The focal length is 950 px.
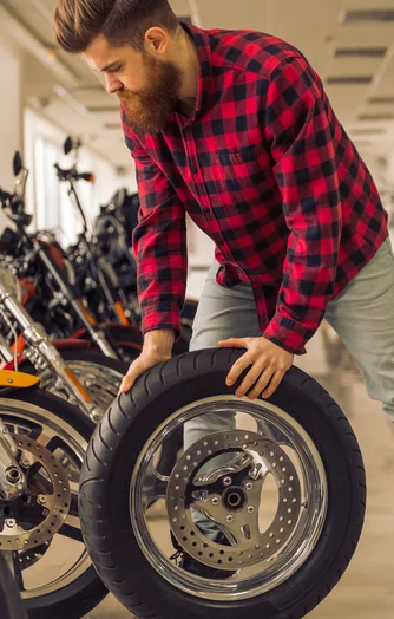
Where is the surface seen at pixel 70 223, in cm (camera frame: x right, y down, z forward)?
(-273, -184, 2053)

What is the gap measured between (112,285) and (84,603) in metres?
2.71

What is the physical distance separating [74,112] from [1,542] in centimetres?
1492

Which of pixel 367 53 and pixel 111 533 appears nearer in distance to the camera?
pixel 111 533

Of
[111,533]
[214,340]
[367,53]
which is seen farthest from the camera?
[367,53]

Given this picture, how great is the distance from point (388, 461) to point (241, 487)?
2267 mm

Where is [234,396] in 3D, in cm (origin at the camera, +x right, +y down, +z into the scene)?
(8, 19, 213)

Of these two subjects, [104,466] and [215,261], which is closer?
[104,466]

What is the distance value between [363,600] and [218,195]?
3.71 feet

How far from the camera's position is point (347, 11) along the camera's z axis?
10058mm

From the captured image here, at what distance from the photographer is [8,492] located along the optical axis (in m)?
2.09

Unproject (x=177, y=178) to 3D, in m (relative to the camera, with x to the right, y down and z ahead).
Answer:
(-0.05, -0.31, 2.29)

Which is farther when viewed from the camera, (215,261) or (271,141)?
(215,261)

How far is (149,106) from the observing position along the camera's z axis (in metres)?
2.06

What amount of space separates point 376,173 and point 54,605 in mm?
23166

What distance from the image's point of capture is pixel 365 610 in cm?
241

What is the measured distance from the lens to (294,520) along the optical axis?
2.18 meters

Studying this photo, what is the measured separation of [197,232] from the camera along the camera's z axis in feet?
79.8

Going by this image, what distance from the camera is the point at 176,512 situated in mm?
2136

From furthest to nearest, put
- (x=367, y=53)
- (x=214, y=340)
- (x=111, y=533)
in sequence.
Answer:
(x=367, y=53), (x=214, y=340), (x=111, y=533)

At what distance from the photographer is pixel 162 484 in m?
2.15

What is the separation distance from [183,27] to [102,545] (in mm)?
1149

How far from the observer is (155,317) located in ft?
7.59
